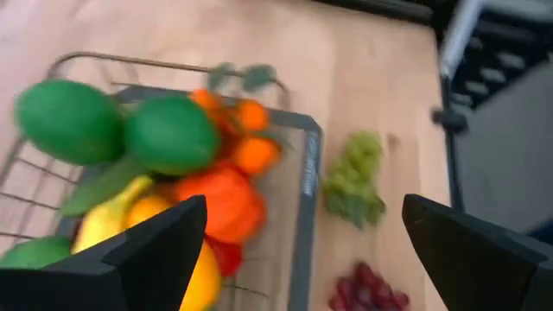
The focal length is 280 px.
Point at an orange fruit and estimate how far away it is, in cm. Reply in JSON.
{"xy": [152, 204], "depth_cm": 23.6}
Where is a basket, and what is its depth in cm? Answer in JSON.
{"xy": [268, 286], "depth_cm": 31.9}
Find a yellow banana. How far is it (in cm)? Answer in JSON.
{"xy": [102, 224], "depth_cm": 22.2}
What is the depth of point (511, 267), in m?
0.06
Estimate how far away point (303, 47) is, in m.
0.47
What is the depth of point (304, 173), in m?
0.38
